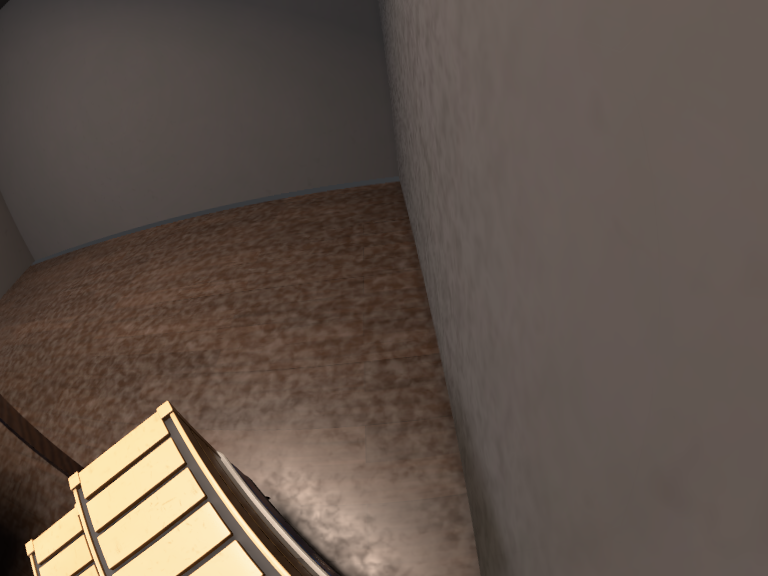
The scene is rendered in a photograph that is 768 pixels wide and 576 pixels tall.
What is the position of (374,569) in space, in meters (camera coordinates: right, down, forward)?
(-0.022, 0.647, 0.624)

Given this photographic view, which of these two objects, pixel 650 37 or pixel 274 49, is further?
pixel 274 49

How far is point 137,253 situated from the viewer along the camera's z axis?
6.794ft

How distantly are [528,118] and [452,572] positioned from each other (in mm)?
856

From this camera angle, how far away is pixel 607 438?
0.17 metres

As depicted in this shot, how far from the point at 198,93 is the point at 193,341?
68.49 inches

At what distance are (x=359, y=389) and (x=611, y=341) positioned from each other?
0.95m

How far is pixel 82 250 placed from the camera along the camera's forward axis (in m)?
2.39

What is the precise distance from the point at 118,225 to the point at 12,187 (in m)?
1.57

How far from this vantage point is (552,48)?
167 mm

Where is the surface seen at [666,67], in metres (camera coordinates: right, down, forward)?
(0.112, -0.087, 0.086)

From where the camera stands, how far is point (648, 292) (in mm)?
132

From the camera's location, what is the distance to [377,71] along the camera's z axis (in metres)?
1.95

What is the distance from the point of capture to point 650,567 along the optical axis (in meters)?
0.10

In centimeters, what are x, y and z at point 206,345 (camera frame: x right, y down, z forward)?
(-71.5, 23.2, 127.4)

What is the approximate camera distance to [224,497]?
0.38 m

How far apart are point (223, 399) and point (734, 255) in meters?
1.25

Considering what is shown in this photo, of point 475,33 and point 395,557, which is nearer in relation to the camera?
point 475,33

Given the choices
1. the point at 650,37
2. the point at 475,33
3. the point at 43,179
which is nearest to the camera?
the point at 650,37

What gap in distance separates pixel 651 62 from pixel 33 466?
6.201 feet

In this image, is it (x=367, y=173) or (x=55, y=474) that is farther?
(x=367, y=173)

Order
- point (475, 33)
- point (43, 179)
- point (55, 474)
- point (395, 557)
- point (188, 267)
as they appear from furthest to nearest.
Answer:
point (43, 179) → point (188, 267) → point (55, 474) → point (395, 557) → point (475, 33)

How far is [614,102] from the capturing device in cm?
12.8
